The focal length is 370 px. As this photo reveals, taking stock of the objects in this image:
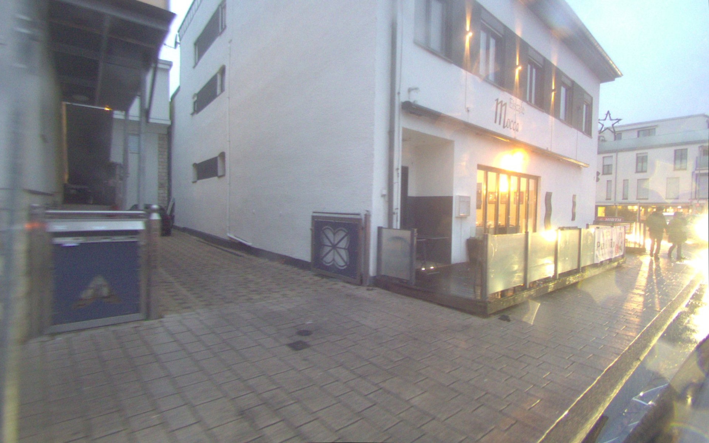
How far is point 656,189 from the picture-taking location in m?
43.6

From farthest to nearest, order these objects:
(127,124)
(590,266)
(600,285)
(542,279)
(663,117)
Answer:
(663,117), (127,124), (590,266), (600,285), (542,279)

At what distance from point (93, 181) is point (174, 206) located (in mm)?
11263

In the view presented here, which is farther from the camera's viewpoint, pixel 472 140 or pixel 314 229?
pixel 472 140

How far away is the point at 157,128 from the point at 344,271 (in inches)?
801

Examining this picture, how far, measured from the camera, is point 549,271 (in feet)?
22.0

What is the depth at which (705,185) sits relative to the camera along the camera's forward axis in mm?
39842

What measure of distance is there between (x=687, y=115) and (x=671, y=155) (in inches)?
189

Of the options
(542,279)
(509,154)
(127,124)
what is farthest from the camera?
(127,124)

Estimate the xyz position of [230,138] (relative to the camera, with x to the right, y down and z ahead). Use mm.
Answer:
(-4302, -2728, 13252)

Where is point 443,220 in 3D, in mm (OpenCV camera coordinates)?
(2213, 83, 8643)

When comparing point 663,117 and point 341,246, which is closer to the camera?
point 341,246

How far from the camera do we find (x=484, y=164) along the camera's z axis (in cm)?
945

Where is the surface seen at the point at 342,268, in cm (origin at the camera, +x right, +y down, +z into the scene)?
(-15, 97, 720)

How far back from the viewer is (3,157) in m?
3.52

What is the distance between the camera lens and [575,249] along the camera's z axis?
24.8 feet

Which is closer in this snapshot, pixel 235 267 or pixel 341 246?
pixel 341 246

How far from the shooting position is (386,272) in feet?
21.5

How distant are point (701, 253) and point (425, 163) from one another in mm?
11744

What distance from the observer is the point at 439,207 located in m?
8.73

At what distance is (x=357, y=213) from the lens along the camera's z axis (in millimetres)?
6914

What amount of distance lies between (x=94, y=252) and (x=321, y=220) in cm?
436

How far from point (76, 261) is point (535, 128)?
1191 cm
